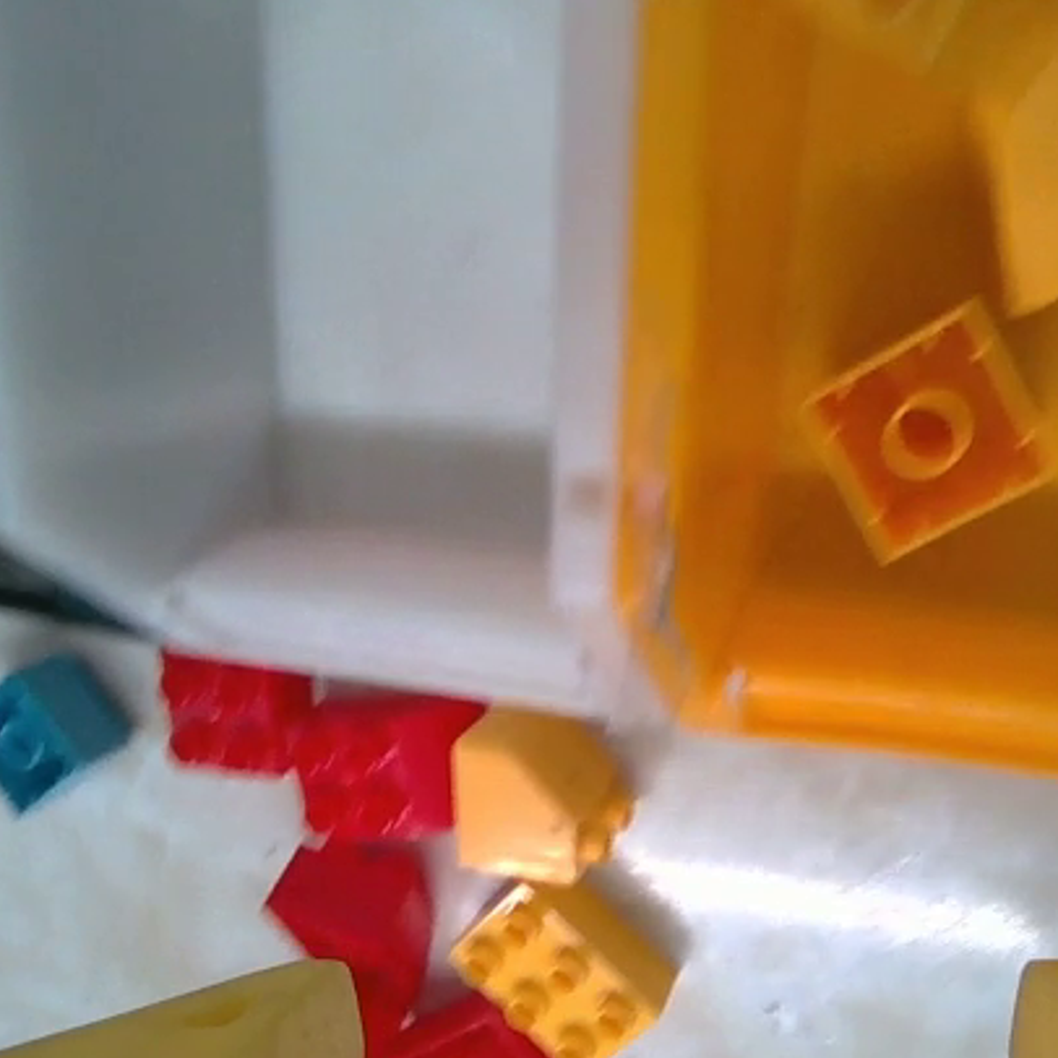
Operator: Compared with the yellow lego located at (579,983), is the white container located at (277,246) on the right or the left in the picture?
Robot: Left.
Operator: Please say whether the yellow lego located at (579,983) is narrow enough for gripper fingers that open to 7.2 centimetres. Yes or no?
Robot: Yes.
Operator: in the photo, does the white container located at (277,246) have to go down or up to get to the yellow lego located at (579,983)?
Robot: Down.
